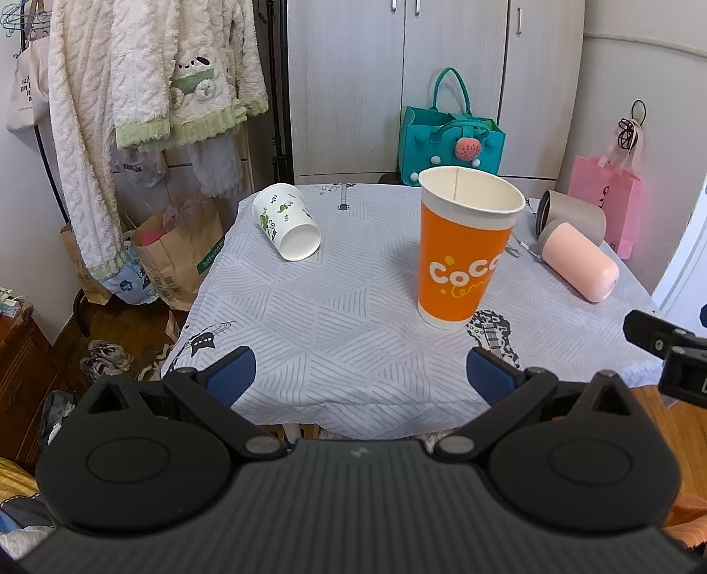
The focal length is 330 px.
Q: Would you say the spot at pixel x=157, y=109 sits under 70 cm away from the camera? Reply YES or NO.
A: YES
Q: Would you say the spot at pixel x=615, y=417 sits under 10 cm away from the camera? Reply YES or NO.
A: YES
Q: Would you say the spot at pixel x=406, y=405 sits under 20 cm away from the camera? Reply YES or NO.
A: NO
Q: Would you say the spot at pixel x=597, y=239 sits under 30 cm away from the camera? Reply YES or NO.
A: NO
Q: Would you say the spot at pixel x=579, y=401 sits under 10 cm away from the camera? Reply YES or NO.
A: YES
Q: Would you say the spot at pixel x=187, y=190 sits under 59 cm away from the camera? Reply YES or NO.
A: NO
